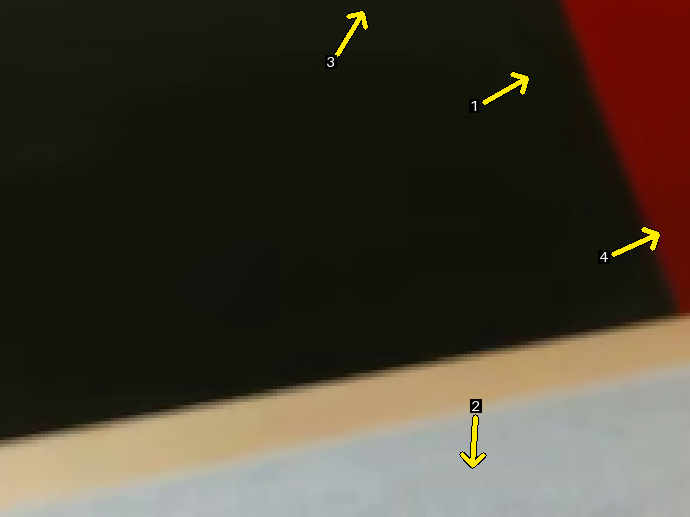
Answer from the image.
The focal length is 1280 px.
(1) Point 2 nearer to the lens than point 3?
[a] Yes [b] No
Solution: [a] Yes
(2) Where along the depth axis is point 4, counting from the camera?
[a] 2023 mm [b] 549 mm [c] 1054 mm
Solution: [c] 1054 mm
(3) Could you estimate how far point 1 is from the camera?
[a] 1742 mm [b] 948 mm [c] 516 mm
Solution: [b] 948 mm
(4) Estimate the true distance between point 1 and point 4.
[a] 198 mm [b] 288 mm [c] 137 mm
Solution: [a] 198 mm
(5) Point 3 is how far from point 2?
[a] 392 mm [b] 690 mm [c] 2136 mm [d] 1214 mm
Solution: [a] 392 mm
